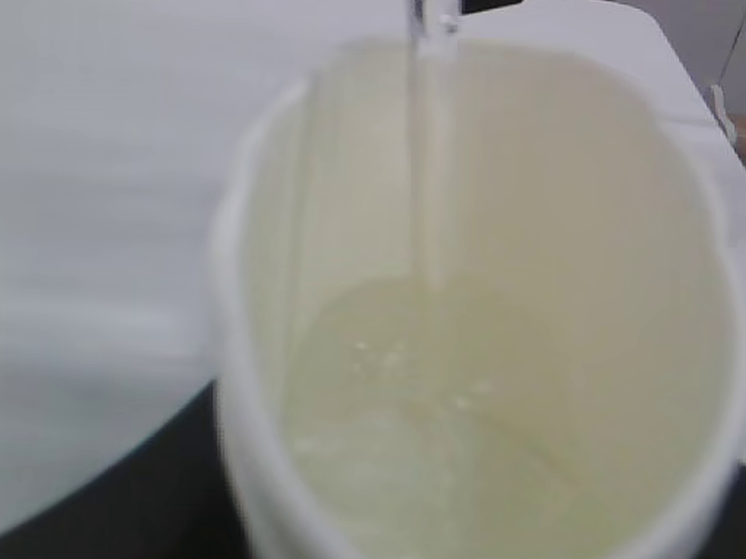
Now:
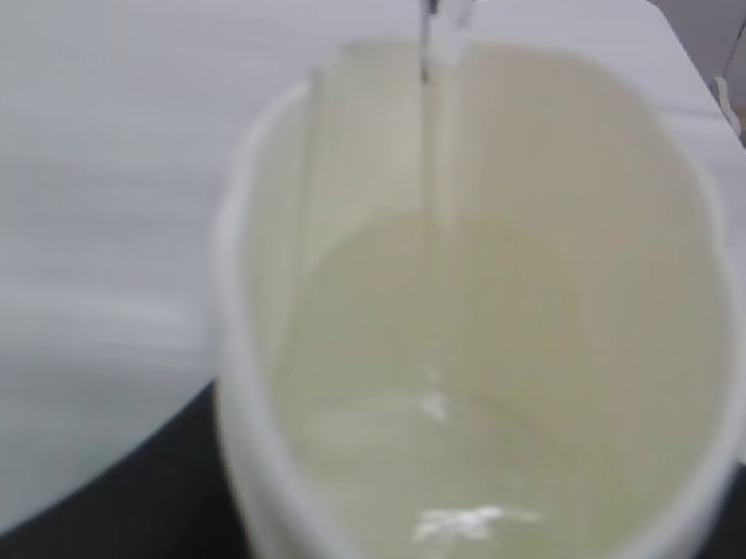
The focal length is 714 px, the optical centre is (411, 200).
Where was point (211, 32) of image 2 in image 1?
[209, 42]
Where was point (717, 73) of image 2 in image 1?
[713, 81]
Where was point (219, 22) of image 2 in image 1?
[216, 32]
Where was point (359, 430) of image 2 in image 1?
[356, 439]
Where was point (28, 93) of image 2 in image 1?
[26, 103]
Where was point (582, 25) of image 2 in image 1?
[577, 34]
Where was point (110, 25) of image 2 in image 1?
[107, 35]
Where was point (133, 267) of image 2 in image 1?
[131, 276]
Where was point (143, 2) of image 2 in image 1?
[141, 11]
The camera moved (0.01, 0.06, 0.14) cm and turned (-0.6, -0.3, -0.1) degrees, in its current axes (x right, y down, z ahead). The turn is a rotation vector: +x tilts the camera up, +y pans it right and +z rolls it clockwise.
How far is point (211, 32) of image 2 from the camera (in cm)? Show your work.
In image 1: (209, 42)
Lens distortion: small
With the camera's turn undone = (209, 42) rotated by (0.6, 0.3, 0.1) degrees = (213, 34)
Parallax in x = 213 - 211 = 2 px, too small to triangulate
Depth by eye: about 36.0 cm
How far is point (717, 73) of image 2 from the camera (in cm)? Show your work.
In image 1: (713, 81)
Lens distortion: small
With the camera's turn undone = (713, 81) rotated by (0.6, 0.3, 0.1) degrees = (718, 74)
Parallax in x = 718 - 717 = 1 px, too small to triangulate
Depth by eye: about 152.8 cm
